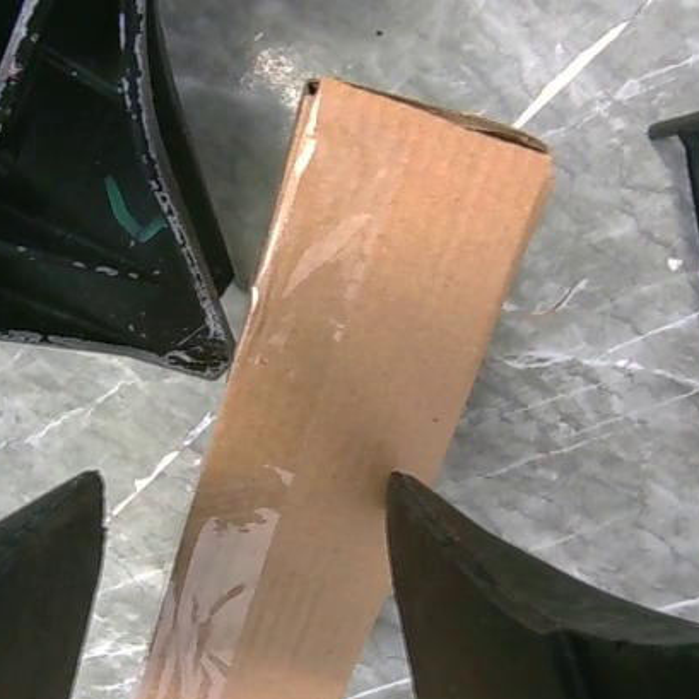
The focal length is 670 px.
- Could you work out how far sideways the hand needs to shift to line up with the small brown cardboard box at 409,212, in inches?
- Approximately 1.3 inches to the right.
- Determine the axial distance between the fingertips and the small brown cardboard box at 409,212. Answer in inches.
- Roughly 1.3 inches.
